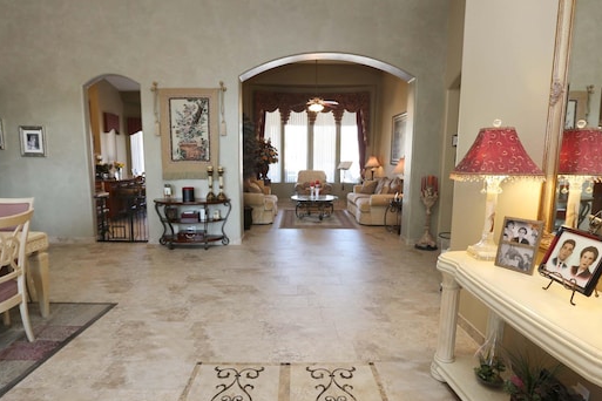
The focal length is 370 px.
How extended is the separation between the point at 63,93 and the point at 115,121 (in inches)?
173

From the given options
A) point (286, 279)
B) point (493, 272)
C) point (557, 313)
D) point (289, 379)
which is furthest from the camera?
point (286, 279)

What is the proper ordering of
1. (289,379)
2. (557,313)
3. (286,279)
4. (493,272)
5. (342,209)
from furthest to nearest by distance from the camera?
(342,209) > (286,279) > (289,379) > (493,272) > (557,313)

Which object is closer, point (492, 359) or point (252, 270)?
point (492, 359)

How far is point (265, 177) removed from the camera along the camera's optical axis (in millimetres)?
10806

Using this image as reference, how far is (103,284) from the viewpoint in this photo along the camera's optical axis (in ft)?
13.4

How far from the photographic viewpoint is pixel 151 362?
2.53 metres

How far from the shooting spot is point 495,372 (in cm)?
213

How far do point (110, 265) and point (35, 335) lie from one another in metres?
1.92

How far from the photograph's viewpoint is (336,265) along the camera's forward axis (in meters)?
4.78

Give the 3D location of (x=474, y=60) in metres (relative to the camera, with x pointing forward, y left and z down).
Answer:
(2.93, -1.34, -1.08)

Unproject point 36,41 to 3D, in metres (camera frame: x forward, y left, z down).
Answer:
(5.60, 3.95, -2.37)

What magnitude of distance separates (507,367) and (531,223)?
107cm

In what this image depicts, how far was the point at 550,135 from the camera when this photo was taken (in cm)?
215

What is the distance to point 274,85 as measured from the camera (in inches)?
429

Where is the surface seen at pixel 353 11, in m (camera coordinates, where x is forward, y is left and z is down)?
(5.57, -0.77, -2.77)

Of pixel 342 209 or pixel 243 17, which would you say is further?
pixel 342 209

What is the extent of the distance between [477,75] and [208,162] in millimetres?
3993

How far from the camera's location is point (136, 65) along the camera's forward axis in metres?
5.60

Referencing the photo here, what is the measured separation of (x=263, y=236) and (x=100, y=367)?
163 inches

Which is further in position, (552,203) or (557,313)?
(552,203)

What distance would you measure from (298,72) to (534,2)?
904 centimetres

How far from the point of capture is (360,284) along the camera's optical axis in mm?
4104
